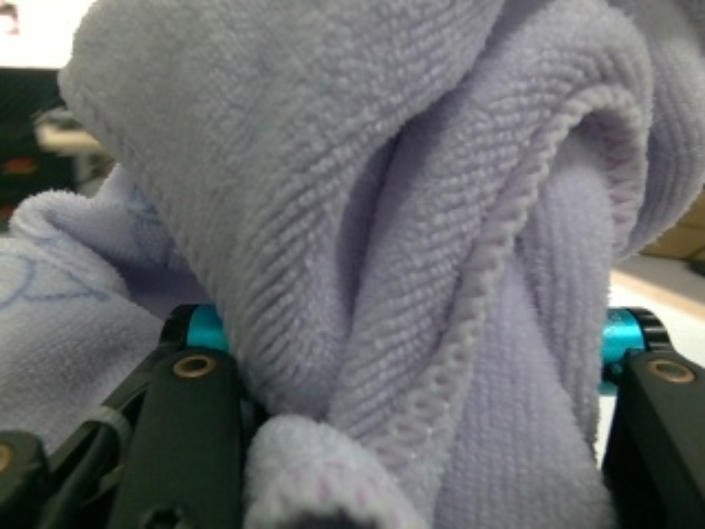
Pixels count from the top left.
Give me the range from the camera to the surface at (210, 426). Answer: Approx. 6.0 centimeters
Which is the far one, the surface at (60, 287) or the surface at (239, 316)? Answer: The surface at (60, 287)
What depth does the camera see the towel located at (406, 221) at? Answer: Approx. 6.4 centimeters
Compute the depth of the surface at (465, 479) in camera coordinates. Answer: Approx. 6.4 centimeters
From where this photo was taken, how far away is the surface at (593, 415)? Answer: Approx. 7.1 centimeters
